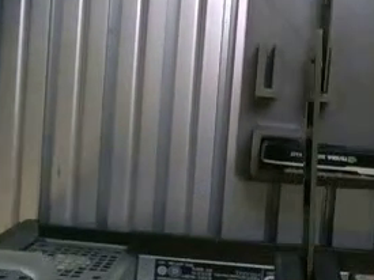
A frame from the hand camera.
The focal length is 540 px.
[INFO] the surface at x=244, y=261 depth (millimetres): 364
[INFO] sensor-to-surface at x=203, y=235 distance (millimetres): 367
[INFO] the surface at x=22, y=106 depth estimate (millimetres): 386
